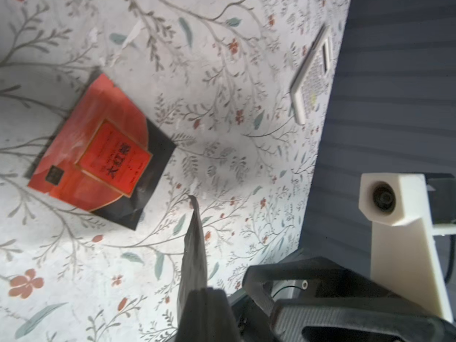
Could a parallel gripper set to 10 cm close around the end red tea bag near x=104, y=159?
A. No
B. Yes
B

